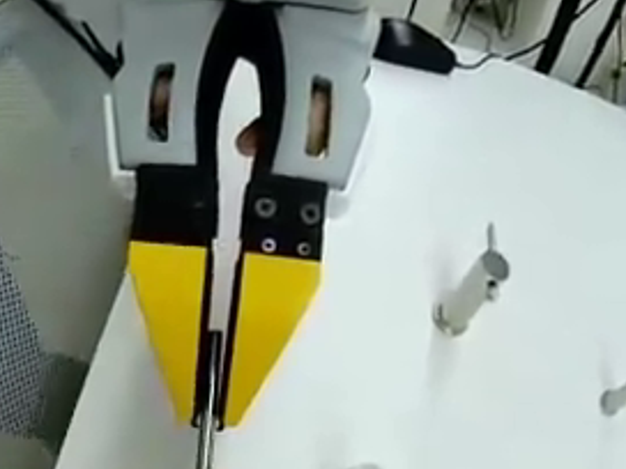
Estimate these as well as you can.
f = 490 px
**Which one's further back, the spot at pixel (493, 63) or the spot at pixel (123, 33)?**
My answer is the spot at pixel (493, 63).

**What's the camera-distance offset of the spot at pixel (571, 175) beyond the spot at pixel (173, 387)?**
318 millimetres, approximately.

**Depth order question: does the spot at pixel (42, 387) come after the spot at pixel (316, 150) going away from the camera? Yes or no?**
yes

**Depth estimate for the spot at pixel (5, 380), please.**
That's 222 millimetres.

